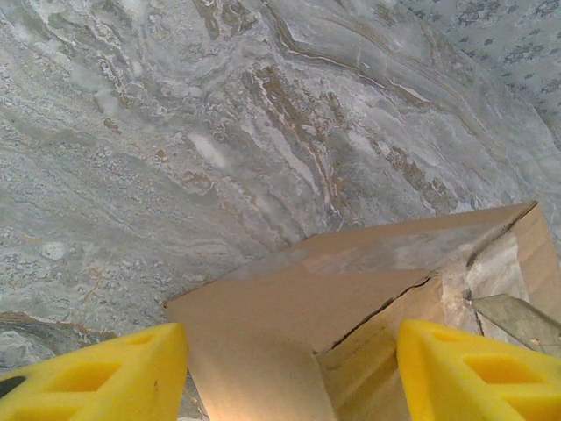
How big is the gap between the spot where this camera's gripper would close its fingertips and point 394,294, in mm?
33

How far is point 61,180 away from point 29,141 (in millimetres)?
27

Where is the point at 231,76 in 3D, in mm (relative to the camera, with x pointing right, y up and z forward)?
(-41, 105, 268)

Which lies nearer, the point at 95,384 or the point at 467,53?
the point at 95,384

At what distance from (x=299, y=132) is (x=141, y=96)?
0.128 metres

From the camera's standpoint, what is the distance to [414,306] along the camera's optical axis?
3.94 inches

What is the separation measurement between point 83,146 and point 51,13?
84 millimetres

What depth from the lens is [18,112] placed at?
7.53 inches

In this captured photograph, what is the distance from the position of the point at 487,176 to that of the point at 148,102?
425mm

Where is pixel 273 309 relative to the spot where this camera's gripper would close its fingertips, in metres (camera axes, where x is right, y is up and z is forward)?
(-0.006, -0.001, 0.033)

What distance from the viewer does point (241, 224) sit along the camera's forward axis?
0.254 m

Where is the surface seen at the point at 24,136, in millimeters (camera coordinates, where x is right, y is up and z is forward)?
(-146, 42, 191)

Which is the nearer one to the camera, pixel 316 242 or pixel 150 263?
pixel 150 263

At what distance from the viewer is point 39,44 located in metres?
0.201

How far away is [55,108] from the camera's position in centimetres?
20.1

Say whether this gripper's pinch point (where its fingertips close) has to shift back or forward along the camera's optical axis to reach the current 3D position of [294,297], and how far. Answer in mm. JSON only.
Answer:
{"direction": "forward", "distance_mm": 38}

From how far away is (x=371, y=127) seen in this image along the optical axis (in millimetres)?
345

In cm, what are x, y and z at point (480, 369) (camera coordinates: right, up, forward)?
(4.0, -3.2, 6.9)

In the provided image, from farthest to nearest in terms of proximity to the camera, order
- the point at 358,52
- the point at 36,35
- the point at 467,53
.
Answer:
the point at 467,53
the point at 358,52
the point at 36,35

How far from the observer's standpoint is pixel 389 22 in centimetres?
38.9

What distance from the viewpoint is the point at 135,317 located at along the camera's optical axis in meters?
0.207

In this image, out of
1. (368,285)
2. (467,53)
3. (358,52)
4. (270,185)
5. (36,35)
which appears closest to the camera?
(368,285)

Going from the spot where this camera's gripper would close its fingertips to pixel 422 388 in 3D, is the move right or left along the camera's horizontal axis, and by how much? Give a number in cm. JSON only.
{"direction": "right", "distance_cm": 3.0}

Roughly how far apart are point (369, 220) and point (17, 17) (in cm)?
29.3

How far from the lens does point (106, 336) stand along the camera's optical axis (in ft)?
0.648

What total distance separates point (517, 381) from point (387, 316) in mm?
33

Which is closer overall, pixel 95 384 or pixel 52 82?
pixel 95 384
